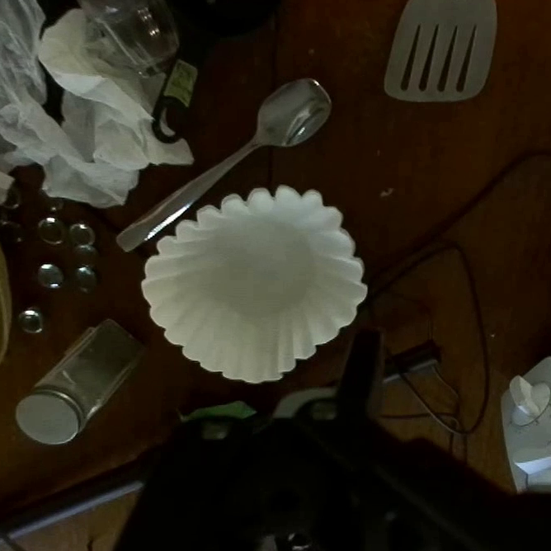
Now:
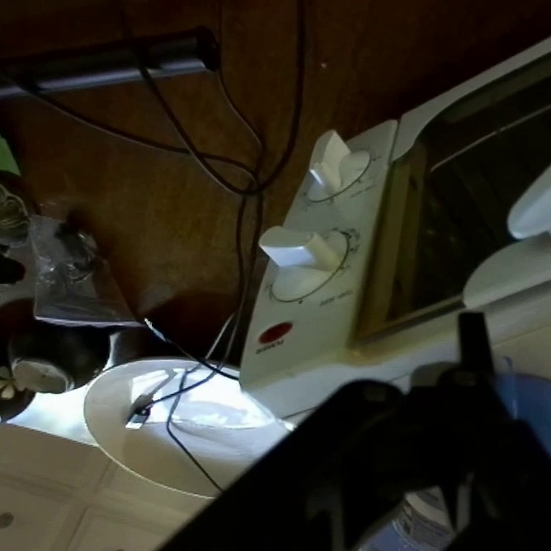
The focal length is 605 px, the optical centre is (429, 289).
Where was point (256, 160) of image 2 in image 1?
[454, 407]
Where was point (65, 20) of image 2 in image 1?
[329, 355]
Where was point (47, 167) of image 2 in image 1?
hidden
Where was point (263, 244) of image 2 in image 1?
[518, 461]
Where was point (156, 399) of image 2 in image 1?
out of view
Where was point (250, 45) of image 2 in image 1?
[444, 337]
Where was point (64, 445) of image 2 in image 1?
out of view
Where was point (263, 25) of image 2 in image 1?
[451, 323]
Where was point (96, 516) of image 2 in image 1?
out of view
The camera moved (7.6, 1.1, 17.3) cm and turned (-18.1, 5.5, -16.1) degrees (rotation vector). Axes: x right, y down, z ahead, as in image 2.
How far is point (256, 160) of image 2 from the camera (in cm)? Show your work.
Match in image 1: (454, 407)
Lens distortion: small
With the camera's turn undone = (454, 407) rotated by (18.1, -5.5, 16.1) degrees = (390, 211)
Parallax in x = 390 - 256 = 134 px
Pixels from centre = 390 - 429 = -39 px
Depth = (focal length * move right - pixels from centre * move ahead) / parallax = (605 * 7.6 - (-39) * 17.3) / 134 = (4598 - (-674.7)) / 134 = 5272.7 / 134 = 39.3 cm
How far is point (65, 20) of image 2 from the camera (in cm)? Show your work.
Match in image 1: (329, 355)
Lens distortion: small
With the camera's turn undone = (329, 355) rotated by (18.1, -5.5, 16.1) degrees = (278, 123)
Parallax in x = 278 - 65 = 213 px
Pixels from centre = 278 - 429 = -151 px
Depth = (focal length * move right - pixels from centre * move ahead) / parallax = (605 * 7.6 - (-151) * 17.3) / 213 = (4598 - (-2612.3)) / 213 = 7210.3 / 213 = 33.9 cm
